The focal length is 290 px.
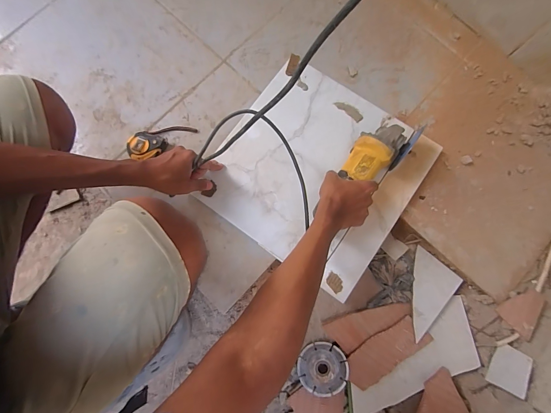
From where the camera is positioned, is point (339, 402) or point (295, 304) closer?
point (295, 304)

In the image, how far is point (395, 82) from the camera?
68.2 cm

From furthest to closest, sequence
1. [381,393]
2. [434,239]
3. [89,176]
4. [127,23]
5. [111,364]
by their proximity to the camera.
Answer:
1. [127,23]
2. [434,239]
3. [381,393]
4. [89,176]
5. [111,364]

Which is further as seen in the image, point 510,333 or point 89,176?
point 510,333

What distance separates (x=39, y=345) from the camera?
0.870 feet

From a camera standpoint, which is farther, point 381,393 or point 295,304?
point 381,393

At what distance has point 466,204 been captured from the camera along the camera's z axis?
63.3cm

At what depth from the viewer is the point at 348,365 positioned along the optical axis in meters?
0.565

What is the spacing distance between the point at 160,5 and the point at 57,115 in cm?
42.6

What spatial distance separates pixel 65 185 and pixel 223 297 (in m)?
0.341

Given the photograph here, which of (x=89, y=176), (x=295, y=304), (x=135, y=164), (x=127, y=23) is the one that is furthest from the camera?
(x=127, y=23)

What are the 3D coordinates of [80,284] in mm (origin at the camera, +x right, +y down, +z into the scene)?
(-176, 70, 259)

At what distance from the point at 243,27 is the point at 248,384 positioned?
28.88 inches

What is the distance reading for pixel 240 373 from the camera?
0.917 ft

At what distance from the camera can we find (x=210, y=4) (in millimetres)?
707

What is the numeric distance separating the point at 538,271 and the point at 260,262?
0.597 m

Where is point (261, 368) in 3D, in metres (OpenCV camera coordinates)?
(-0.014, 0.161, 0.286)

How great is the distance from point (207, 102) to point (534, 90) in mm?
779

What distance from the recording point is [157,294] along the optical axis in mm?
273

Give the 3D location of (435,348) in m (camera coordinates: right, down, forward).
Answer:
(0.324, 0.288, 0.583)

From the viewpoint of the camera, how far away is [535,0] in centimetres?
60.4

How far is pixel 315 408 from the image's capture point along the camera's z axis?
22.22 inches

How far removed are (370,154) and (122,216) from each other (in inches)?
17.55
